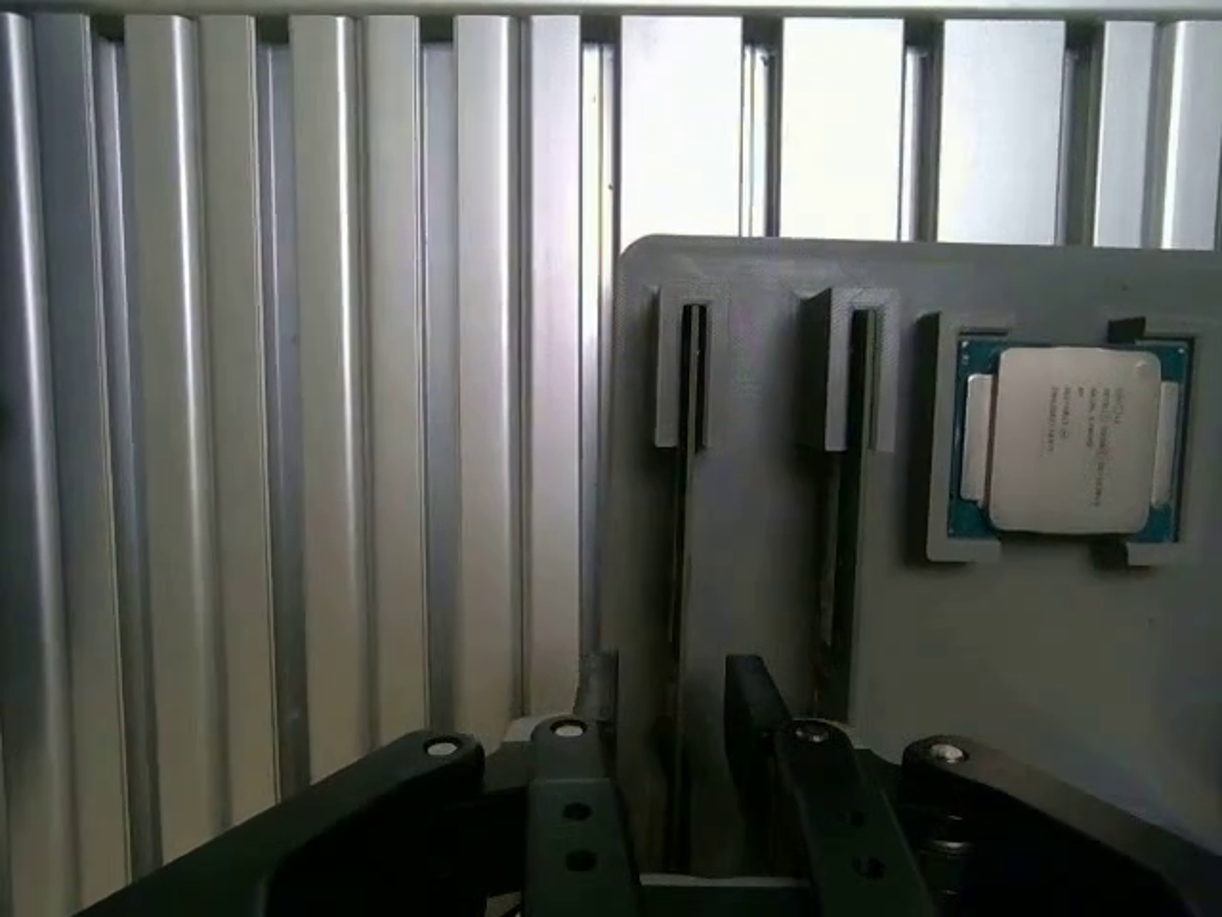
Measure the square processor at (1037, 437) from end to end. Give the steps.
Real span ≈ 5.1 cm
Edge pixels: (956, 435), (1177, 442)
Span in the image = √((1177 - 956)² + (442 - 435)²) = 221 px
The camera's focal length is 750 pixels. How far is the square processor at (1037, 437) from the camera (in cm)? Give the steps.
Distance = focal length × real span / span in the image = 750 × 5.1 / 221 = 17.3 cm
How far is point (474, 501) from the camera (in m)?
0.192
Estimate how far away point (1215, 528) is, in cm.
18.3
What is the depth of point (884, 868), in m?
0.074
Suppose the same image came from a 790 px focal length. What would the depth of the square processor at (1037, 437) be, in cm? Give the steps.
Distance = focal length × real span / span in the image = 790 × 5.1 / 221 = 18.2 cm
